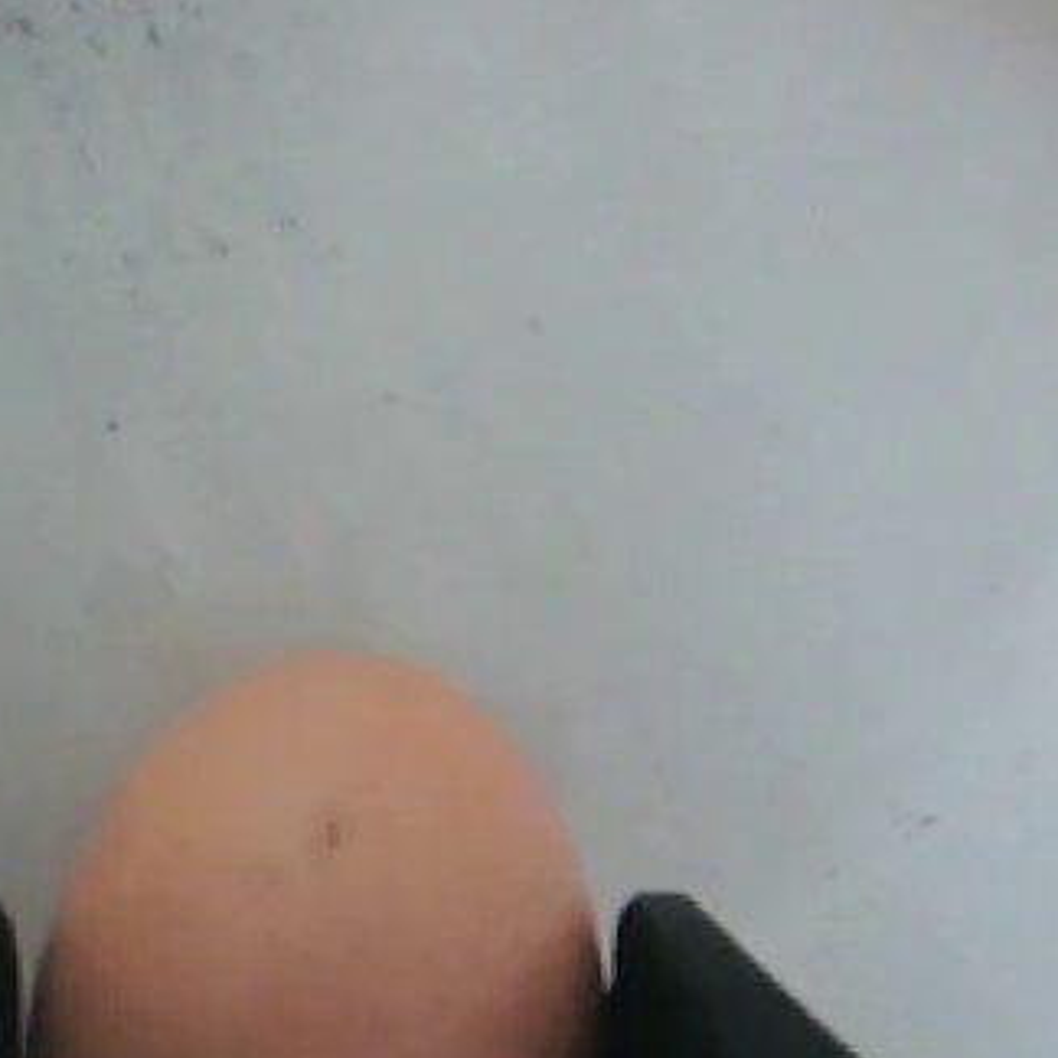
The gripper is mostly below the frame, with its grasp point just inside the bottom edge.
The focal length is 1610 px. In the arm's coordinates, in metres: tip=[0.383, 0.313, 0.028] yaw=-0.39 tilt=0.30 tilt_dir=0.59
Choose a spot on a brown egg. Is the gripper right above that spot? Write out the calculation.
Brown egg: pixel (308, 1043)
Where the gripper would land: (323, 1007)
Error right in the image: about -0.003 m
Error up in the image: about 0.003 m
Image right, in the arm's axes = (cos(yaw), sin(yaw)) = (cos(-0.39), sin(-0.39)) = (0.925, -0.380)
Image up, in the arm's axes = (-sin(yaw), cos(yaw)) = (0.380, 0.925)
Move = error right * image right + error up * image up = -0.003 * (0.925, -0.380) + 0.003 * (0.380, 0.925) = (-0.002, 0.004) m
New position = tip + move = (0.383, 0.313) + (-0.002, 0.004) = (0.381, 0.317) m
Length of the move = sqrt((-0.002)^2 + 0.004^2) = 0.004 m
Lined up (within 0.02 m)? 0.004 < 0.02, so yes
